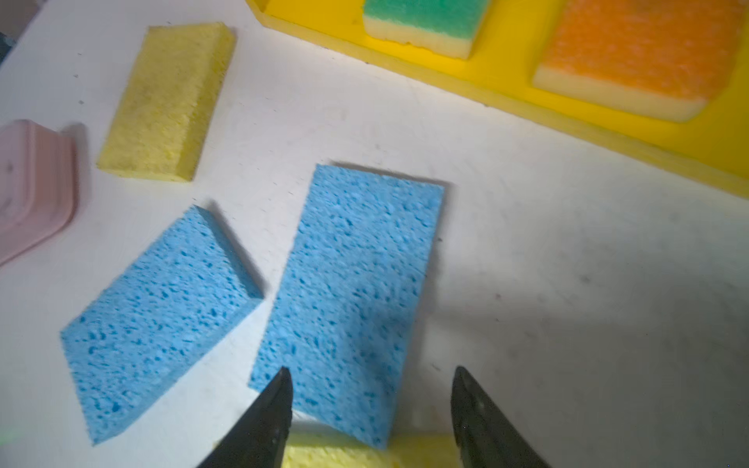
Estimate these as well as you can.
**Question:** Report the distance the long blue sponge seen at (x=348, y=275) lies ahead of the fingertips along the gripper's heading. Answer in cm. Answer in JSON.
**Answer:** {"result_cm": 5.2}

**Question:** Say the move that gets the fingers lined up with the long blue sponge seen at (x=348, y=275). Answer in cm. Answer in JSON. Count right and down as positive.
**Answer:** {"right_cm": -1.2, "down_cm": -0.6}

